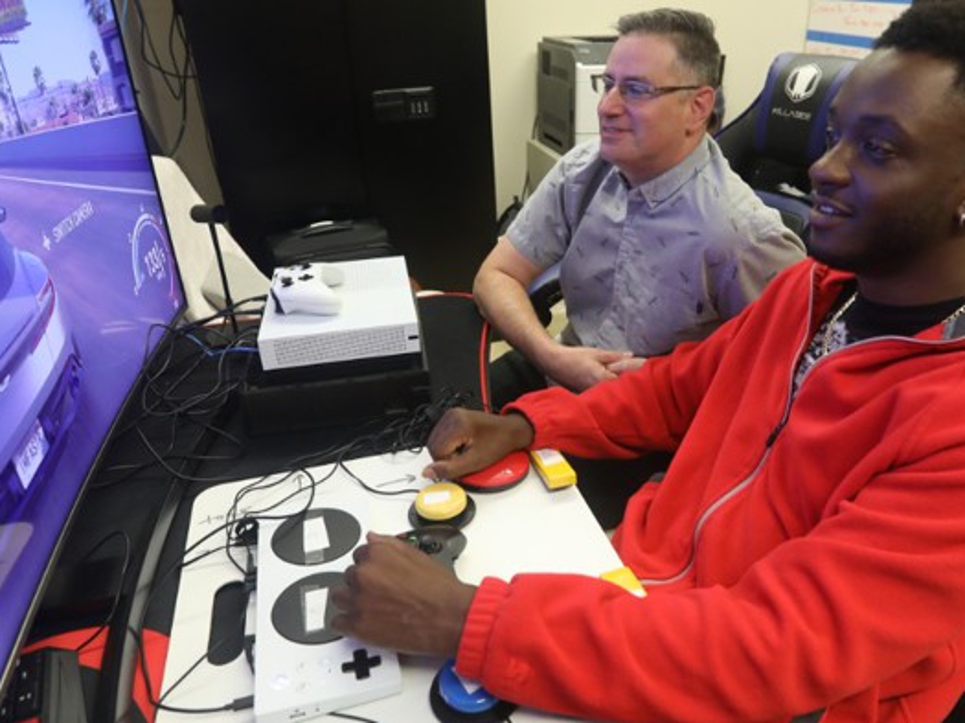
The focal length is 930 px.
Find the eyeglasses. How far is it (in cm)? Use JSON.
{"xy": [633, 89], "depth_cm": 128.2}
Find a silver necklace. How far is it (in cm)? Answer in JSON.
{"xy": [840, 332], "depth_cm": 91.1}
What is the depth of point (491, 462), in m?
0.918
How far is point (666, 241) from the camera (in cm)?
131.0
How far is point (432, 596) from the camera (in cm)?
71.7
